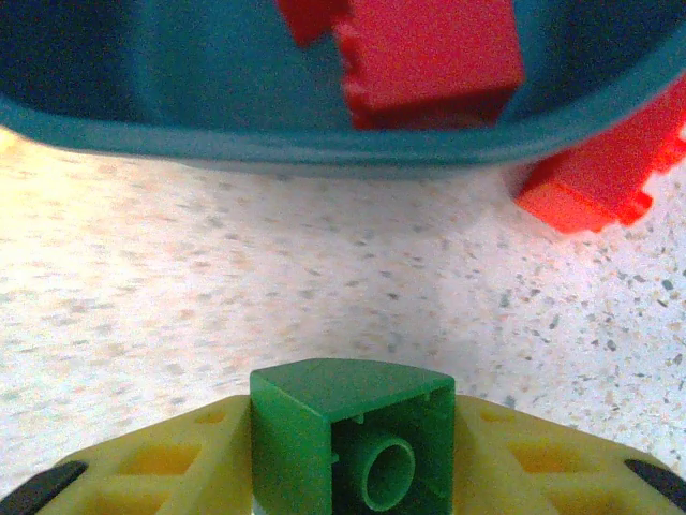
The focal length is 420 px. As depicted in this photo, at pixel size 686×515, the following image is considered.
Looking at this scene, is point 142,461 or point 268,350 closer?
point 142,461

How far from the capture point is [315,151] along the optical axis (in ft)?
0.238

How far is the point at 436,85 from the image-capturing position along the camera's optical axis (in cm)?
10.1

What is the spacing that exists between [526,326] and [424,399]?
0.060m

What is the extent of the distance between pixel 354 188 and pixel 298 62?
4.6cm

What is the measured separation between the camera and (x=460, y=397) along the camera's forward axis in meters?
0.088

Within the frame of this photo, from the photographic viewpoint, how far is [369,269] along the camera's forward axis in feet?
0.445

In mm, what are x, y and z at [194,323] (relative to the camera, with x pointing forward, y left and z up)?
(142, 51, -21)

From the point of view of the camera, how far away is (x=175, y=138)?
7.7 cm

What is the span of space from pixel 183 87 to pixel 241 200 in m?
0.044

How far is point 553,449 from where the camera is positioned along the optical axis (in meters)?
0.070

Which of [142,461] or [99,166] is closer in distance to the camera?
[142,461]

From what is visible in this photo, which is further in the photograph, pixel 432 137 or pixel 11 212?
pixel 11 212

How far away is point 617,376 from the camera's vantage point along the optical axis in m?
0.126

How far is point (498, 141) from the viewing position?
6.9 centimetres

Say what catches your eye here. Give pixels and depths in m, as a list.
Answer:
- green brick (353, 440): 0.082 m
- red brick (429, 55): 0.102 m

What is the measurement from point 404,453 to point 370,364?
2.2 centimetres

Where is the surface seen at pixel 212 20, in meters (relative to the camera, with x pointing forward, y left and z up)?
(0.142, 0.045, 0.082)
